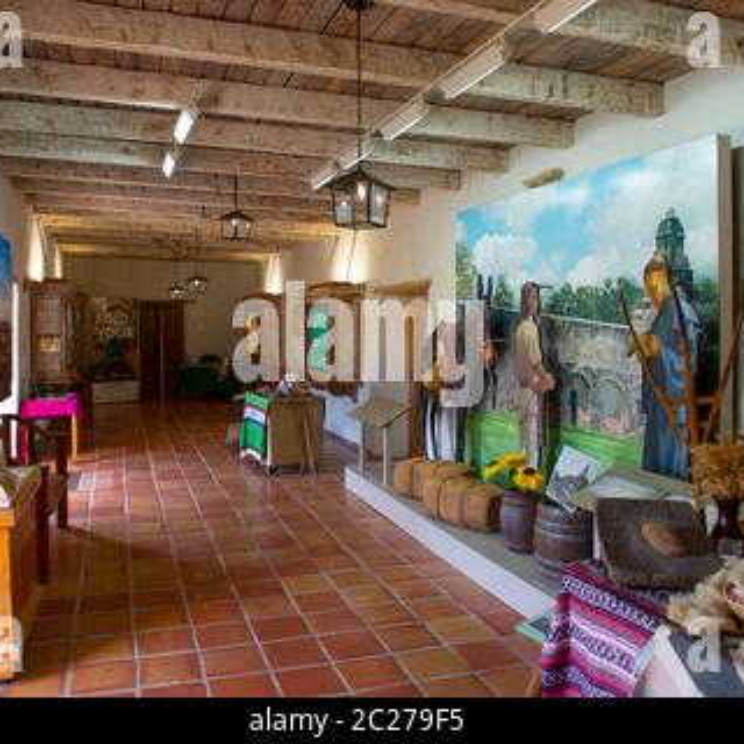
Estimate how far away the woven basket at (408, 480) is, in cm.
580.5
